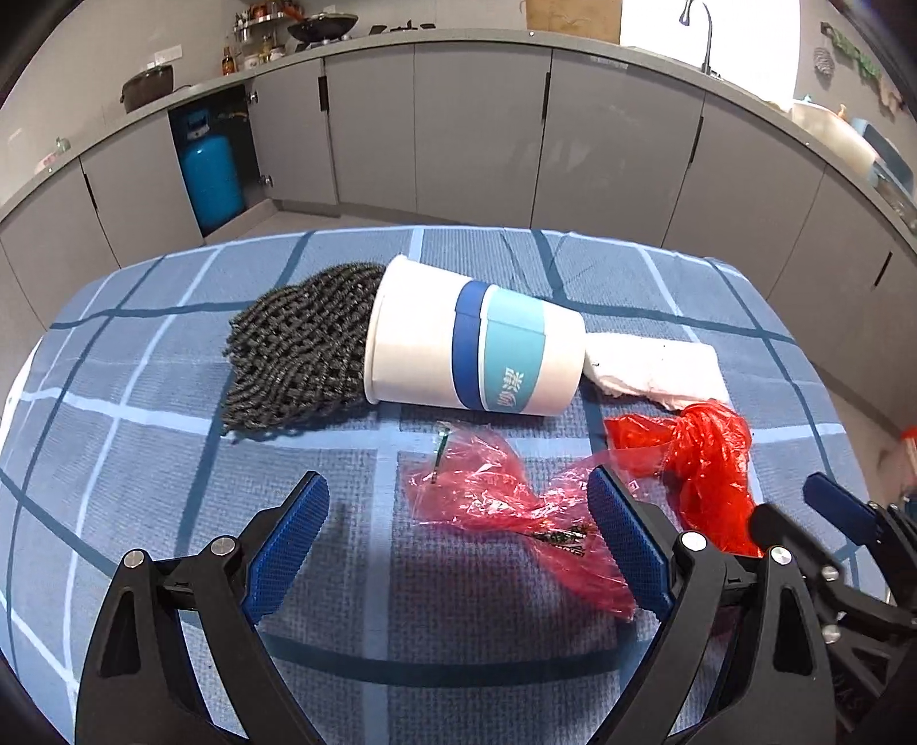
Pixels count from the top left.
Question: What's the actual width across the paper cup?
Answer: 5.4 cm

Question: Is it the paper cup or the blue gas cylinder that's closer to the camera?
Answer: the paper cup

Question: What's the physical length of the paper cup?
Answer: 8.8 cm

